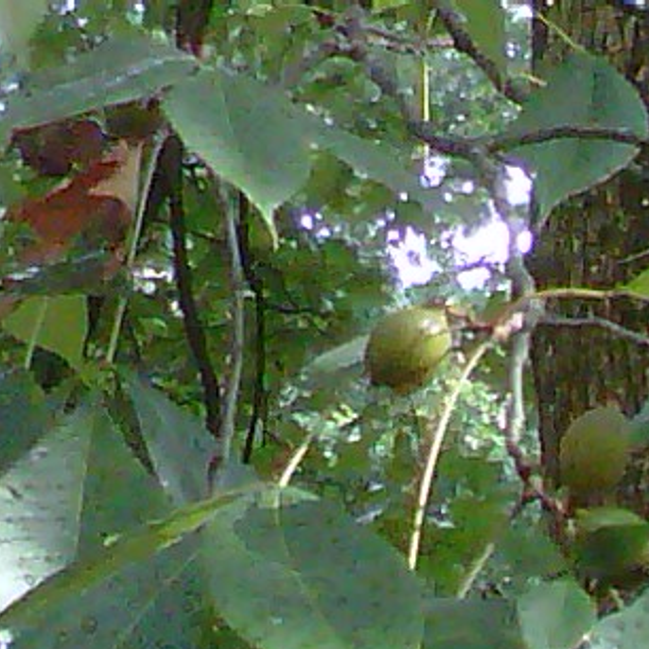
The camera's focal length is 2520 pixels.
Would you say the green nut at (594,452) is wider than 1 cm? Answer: yes
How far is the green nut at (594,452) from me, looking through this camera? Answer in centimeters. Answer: ~90.0 cm
